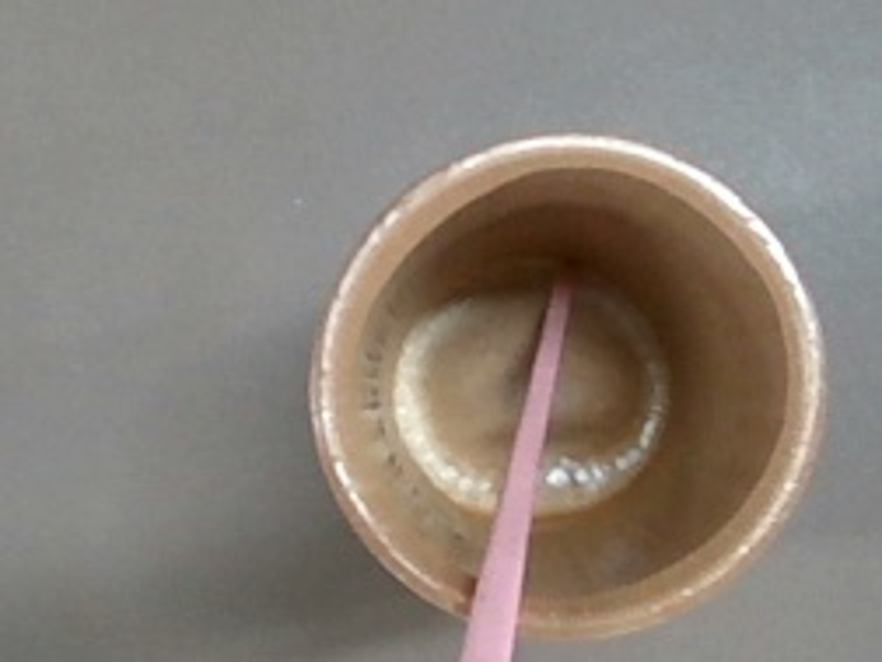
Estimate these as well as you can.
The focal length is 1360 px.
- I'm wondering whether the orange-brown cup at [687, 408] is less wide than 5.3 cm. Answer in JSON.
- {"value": false}
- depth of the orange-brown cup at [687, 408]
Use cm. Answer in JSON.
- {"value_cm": 29.2}
